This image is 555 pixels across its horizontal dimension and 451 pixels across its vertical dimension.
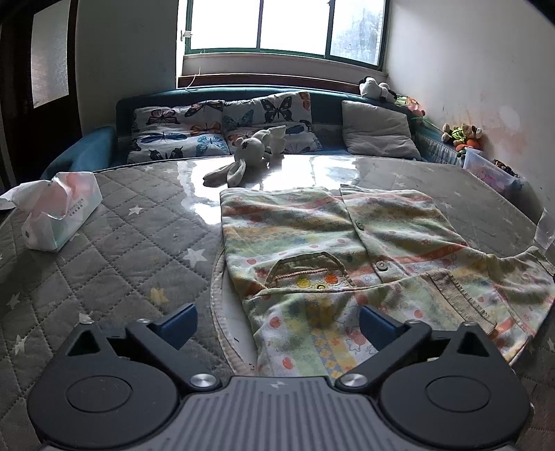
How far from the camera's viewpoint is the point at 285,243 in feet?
0.95

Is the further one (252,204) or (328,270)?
(252,204)

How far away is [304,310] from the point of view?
7.89 inches

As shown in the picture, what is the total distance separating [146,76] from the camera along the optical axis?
1315 mm

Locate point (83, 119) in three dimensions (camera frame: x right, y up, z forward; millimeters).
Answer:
(-1433, 914, 1312)

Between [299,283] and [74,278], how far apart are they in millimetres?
243

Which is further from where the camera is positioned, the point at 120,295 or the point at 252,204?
the point at 252,204

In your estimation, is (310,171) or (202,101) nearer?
(310,171)

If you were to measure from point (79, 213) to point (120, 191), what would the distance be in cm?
10.0

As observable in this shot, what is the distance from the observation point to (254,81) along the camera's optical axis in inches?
67.20

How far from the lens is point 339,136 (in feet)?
5.76

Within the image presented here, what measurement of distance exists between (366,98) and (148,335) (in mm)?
2198

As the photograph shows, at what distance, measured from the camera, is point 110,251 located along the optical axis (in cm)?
25.2

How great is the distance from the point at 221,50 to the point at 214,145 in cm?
138.4

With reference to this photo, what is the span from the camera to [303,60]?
1.99 m

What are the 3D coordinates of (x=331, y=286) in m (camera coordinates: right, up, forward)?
(0.050, -0.040, 0.242)

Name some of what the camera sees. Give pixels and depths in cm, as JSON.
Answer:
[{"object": "plush rabbit", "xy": [250, 153], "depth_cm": 43.0}, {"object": "tissue pack", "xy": [59, 215], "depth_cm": 23.5}]

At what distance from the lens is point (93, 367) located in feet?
0.17
